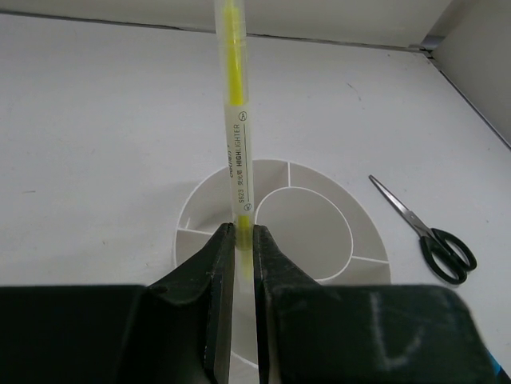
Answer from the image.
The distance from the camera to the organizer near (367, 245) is 23.0 cm.
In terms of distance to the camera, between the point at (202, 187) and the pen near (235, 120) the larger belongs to the point at (202, 187).
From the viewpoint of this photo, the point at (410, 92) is 55.5 cm away.
